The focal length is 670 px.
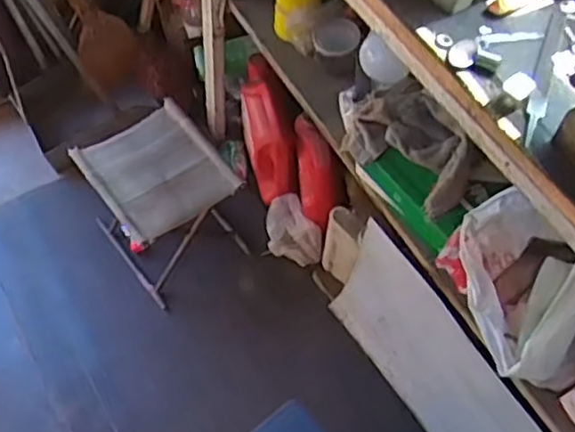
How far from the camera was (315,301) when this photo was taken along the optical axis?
137.5 centimetres

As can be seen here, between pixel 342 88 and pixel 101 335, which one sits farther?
pixel 101 335

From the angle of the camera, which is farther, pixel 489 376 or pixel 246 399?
pixel 246 399

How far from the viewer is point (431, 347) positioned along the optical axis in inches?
43.79

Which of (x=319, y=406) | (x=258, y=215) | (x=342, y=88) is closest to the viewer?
(x=342, y=88)

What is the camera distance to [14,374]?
129.0 centimetres

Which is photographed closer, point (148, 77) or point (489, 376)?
point (489, 376)

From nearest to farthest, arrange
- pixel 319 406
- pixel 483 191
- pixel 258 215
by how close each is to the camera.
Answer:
pixel 483 191, pixel 319 406, pixel 258 215

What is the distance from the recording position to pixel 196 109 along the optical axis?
1.49m

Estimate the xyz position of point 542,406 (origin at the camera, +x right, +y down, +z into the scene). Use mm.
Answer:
(350, 262, 914)

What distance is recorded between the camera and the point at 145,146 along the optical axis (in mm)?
1223

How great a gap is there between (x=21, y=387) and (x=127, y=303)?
0.25 metres

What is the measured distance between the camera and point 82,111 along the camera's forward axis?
1.46 meters

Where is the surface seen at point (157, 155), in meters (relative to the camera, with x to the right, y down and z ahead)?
(-0.234, -0.109, 1.222)

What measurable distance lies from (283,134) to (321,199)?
14.6 cm

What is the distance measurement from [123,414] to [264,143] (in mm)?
583

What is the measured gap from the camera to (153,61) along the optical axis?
1497mm

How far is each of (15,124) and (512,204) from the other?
3.643ft

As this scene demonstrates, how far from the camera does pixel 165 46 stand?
4.843 feet

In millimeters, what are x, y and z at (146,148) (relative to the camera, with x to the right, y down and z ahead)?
(-254, -122, 1222)

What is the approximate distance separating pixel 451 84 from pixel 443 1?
0.291 ft

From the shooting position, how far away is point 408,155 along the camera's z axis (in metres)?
0.94

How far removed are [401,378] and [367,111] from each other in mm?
540
